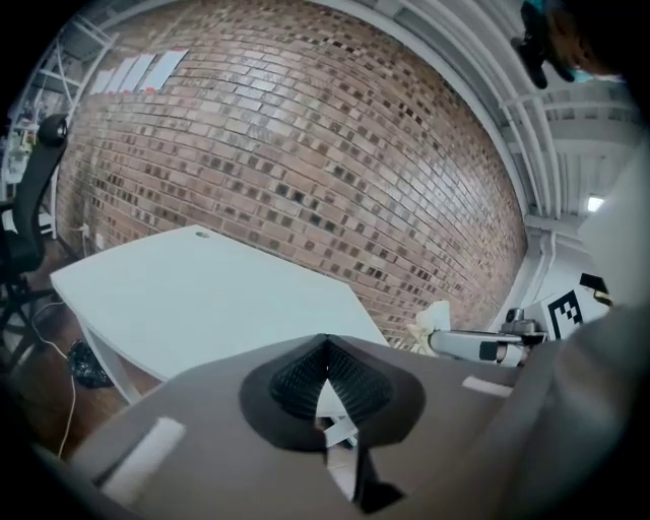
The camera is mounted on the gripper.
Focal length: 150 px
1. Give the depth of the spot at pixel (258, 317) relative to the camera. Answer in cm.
30.7
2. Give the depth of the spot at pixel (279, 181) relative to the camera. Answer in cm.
60.1
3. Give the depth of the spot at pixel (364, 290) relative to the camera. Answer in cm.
85.2
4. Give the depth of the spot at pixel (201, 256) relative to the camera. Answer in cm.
39.1
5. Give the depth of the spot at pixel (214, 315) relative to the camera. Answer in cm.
24.7
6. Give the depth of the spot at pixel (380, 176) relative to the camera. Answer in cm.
67.0
